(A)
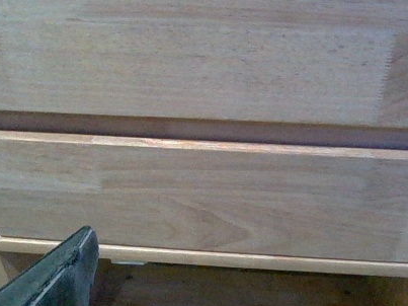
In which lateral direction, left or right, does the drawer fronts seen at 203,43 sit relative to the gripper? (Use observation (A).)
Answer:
To line up with the drawer fronts seen at 203,43, the gripper must shift left.
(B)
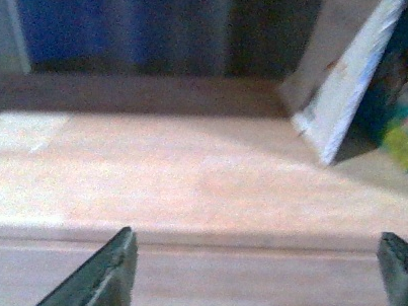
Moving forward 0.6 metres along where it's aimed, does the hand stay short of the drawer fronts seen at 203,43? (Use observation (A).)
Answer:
no
